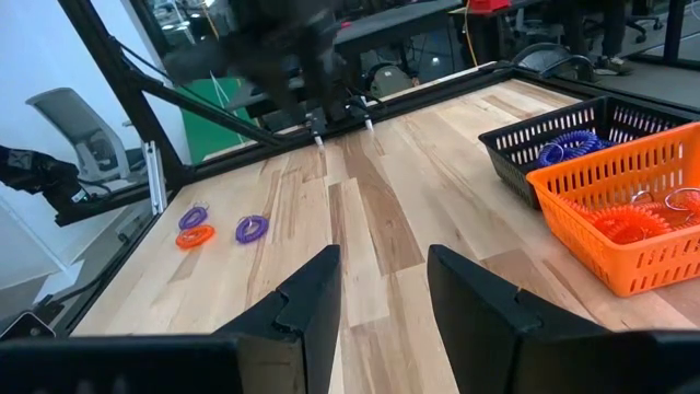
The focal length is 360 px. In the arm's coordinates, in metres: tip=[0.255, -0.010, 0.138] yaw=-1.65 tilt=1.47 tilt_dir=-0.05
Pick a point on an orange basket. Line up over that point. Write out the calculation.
Orange basket: pixel (652, 164)
Where the gripper would land: below the image
Gap right in the image ≈ 0.219 m
Gap up in the image ≈ 0.197 m
Image right, in the arm's axes = (cos(yaw), sin(yaw)) = (cos(-1.65), sin(-1.65)) = (-0.079, -0.997)
Image up, in the arm's axes = (-sin(yaw), cos(yaw)) = (0.997, -0.079)
Move = gap right × image right + gap up × image up = 0.219 × (-0.079, -0.997) + 0.197 × (0.997, -0.079) = (0.179, -0.234) m
Target = tip + move = (0.255, -0.010) + (0.179, -0.234) = (0.434, -0.244) m
Length of the move = √(0.179² + (-0.234)²) = 0.295 m
Lined up to begin with (within 0.02 m)? 0.295 ≥ 0.02, so no
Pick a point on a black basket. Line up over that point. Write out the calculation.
Black basket: pixel (620, 120)
Where the gripper would land: below the image
Gap right in the image ≈ 0.251 m
Gap up in the image ≈ 0.289 m
Image right, in the arm's axes = (cos(yaw), sin(yaw)) = (cos(-1.65), sin(-1.65)) = (-0.079, -0.997)
Image up, in the arm's axes = (-sin(yaw), cos(yaw)) = (0.997, -0.079)
Move = gap right × image right + gap up × image up = 0.251 × (-0.079, -0.997) + 0.289 × (0.997, -0.079) = (0.268, -0.273) m
Target = tip + move = (0.255, -0.010) + (0.268, -0.273) = (0.523, -0.283) m
Length of the move = √(0.268² + (-0.273)²) = 0.383 m
Lined up to begin with (within 0.02 m)? 0.383 ≥ 0.02, so no
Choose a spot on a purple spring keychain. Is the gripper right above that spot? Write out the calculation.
Purple spring keychain: pixel (254, 224)
Where the gripper would land: below the image
Gap right in the image ≈ -0.204 m
Gap up in the image ≈ 0.339 m
Image right, in the arm's axes = (cos(yaw), sin(yaw)) = (cos(-1.65), sin(-1.65)) = (-0.079, -0.997)
Image up, in the arm's axes = (-sin(yaw), cos(yaw)) = (0.997, -0.079)
Move = gap right × image right + gap up × image up = -0.204 × (-0.079, -0.997) + 0.339 × (0.997, -0.079) = (0.354, 0.177) m
Target = tip + move = (0.255, -0.010) + (0.354, 0.177) = (0.609, 0.167) m
Length of the move = √(0.354² + 0.177²) = 0.396 m
Lined up (within 0.02 m)? 0.396 ≥ 0.02, so no
